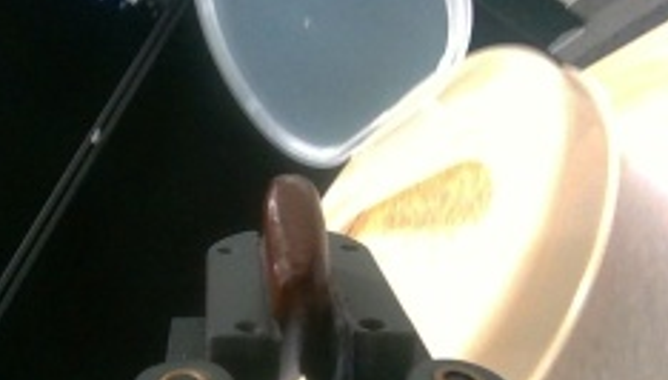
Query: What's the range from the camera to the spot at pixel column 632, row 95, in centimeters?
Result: 46.2 cm.
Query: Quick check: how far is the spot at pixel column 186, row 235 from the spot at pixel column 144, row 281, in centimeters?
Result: 14.0 cm.
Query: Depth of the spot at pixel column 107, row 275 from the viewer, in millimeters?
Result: 1211 mm.
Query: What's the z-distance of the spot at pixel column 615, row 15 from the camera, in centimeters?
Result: 196.8 cm.
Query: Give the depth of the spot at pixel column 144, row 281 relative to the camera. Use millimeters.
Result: 1245 mm.
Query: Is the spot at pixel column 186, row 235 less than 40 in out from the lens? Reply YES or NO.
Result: NO.
